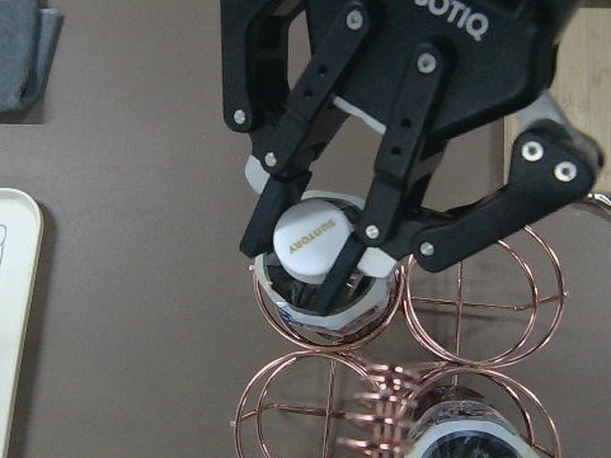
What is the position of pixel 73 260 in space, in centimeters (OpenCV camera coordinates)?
(-19.0, 2.6, 48.3)

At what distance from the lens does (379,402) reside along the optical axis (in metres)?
0.412

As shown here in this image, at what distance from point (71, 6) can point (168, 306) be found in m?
0.303

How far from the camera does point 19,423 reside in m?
0.450

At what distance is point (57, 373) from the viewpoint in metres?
0.459

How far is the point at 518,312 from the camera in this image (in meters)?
0.445

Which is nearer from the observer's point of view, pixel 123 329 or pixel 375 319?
pixel 375 319

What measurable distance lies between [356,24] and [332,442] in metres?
0.334

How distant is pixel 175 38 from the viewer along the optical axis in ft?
1.750

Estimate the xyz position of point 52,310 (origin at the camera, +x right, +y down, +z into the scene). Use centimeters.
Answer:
(-20.2, 6.5, 47.3)

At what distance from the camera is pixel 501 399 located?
0.428 metres

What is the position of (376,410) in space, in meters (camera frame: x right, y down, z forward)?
(0.050, 0.128, 0.416)

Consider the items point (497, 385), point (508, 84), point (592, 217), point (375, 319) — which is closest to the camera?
point (508, 84)

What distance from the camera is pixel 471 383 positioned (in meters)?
0.433

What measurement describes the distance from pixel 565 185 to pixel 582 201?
1.101ft

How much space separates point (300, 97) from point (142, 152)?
13.36 inches

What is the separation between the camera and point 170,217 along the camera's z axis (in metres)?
0.487

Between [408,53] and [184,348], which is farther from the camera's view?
[184,348]

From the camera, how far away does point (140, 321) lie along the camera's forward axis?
46.5 centimetres

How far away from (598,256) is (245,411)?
0.292 m

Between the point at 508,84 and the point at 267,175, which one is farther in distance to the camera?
the point at 267,175

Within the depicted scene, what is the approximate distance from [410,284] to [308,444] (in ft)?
0.464

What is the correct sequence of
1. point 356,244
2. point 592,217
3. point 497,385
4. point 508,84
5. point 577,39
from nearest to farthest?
point 508,84, point 356,244, point 497,385, point 592,217, point 577,39
